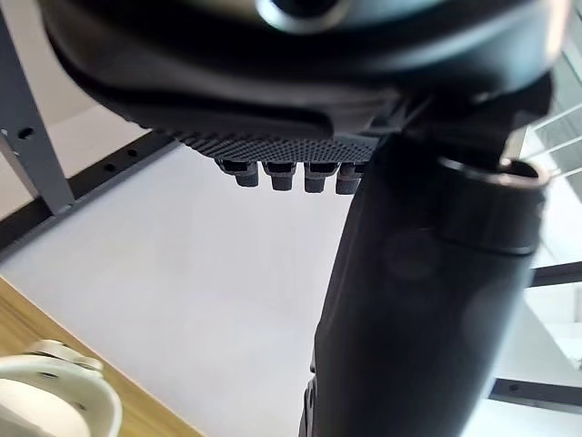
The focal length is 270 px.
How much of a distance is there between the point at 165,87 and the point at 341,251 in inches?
1.96

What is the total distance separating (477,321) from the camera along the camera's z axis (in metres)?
0.05

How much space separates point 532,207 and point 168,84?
6.7cm

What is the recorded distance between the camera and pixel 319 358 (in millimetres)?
66

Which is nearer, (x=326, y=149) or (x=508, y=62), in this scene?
(x=508, y=62)

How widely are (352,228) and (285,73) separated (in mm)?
34

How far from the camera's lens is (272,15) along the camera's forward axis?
4.0 cm

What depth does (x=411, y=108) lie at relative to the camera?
49 millimetres

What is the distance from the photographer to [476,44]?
4.0 cm

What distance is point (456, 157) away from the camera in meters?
0.05

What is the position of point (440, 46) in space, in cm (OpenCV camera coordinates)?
(2.1, -2.8, 4.0)

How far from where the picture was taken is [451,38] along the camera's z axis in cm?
3.9

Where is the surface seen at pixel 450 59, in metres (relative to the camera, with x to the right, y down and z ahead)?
(0.023, -0.027, 0.041)

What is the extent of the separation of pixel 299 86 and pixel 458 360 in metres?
0.05

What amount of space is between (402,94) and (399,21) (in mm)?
11

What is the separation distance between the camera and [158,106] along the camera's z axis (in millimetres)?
51

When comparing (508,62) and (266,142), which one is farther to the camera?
(266,142)

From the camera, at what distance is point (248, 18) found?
4.0 cm

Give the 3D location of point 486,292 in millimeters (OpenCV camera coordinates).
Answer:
(34, 11, 49)
